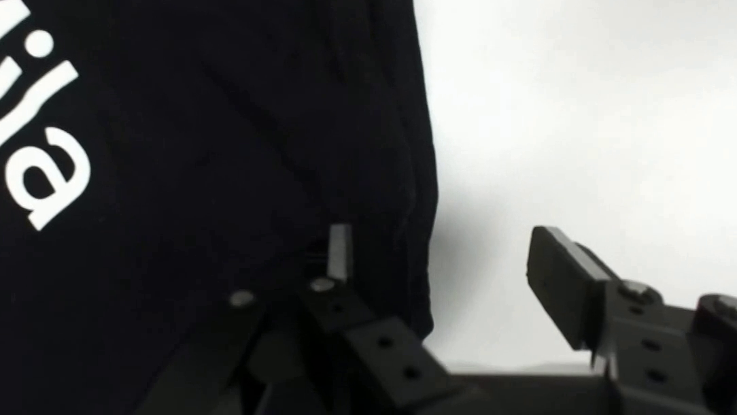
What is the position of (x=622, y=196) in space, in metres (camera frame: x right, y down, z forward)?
(0.104, -0.004, 0.209)

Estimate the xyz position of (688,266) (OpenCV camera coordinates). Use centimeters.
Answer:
(12.9, 2.4, 20.8)

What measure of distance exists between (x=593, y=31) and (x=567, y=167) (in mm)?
55

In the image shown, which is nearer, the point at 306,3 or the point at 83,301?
the point at 306,3

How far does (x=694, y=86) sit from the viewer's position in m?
0.199

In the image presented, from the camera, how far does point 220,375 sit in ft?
0.299

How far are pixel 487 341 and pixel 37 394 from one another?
228mm

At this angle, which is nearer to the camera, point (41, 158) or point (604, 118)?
point (604, 118)

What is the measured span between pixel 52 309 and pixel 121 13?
5.90 inches

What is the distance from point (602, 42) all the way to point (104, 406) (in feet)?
0.937

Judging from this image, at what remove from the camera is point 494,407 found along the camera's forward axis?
7.9cm

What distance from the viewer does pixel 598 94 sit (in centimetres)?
20.5

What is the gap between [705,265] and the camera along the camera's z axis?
0.678ft

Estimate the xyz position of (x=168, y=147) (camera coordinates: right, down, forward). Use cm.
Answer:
(-9.4, -2.8, 22.9)

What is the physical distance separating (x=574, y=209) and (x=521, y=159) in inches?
1.18

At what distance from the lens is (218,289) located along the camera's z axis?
0.759ft

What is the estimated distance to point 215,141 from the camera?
225 mm

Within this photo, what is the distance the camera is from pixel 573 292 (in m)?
0.150

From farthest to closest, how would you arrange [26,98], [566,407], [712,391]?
[26,98] > [712,391] > [566,407]

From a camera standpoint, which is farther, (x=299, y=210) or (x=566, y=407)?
(x=299, y=210)

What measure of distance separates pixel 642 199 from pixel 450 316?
9.2 cm

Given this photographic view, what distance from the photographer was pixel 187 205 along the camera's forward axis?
0.755 ft

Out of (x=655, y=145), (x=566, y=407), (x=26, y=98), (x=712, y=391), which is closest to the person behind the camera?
(x=566, y=407)
